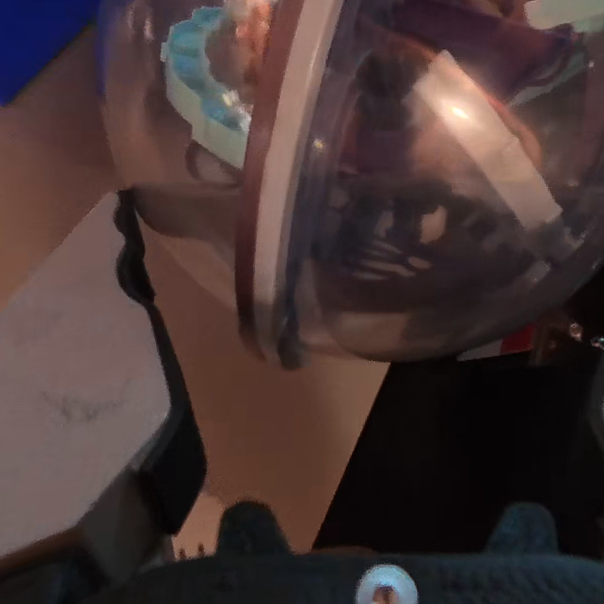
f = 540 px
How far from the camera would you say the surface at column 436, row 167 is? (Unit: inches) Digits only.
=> 3.6
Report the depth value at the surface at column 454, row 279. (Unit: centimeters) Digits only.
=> 10.4
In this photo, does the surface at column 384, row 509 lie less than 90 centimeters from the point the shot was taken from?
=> yes
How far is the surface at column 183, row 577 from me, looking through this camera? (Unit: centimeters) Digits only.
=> 5.8
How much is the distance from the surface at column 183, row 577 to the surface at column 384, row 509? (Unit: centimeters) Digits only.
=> 37.5
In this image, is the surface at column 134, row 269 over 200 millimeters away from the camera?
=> no
